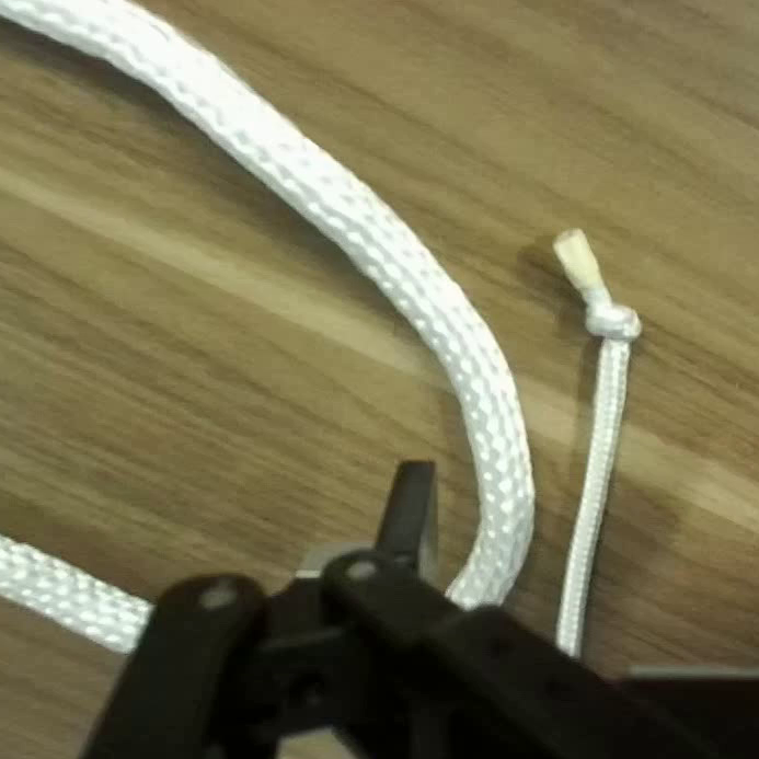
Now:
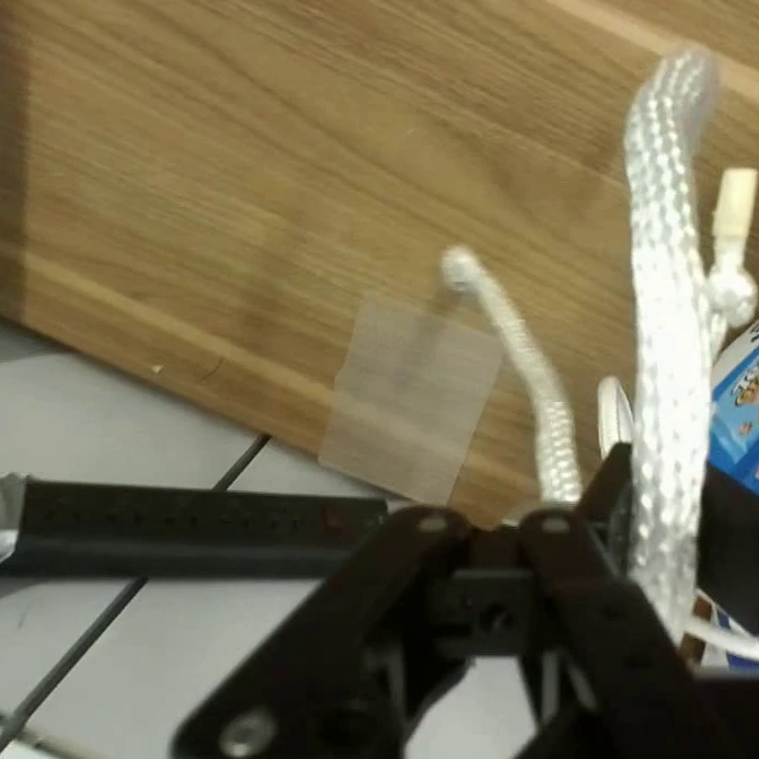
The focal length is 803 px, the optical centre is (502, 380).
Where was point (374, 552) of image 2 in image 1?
on the gripper
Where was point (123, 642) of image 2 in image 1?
out of view
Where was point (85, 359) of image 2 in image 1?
out of view
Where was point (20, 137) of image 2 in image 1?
out of view
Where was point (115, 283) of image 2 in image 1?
out of view
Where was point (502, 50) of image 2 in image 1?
[137, 381]
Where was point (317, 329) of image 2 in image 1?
out of view
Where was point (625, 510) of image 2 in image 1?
on the gripper
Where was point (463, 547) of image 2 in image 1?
on the gripper
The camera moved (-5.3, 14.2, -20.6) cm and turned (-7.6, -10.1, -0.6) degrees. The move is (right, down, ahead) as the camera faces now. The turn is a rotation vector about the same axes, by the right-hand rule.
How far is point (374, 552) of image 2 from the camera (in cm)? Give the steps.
Match in image 1: it moves with the camera, so can't triangulate
Depth by eye ≈ 11.7 cm
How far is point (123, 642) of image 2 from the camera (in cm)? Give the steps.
Match in image 1: out of view, so can't triangulate
Depth by eye ≈ 40.4 cm
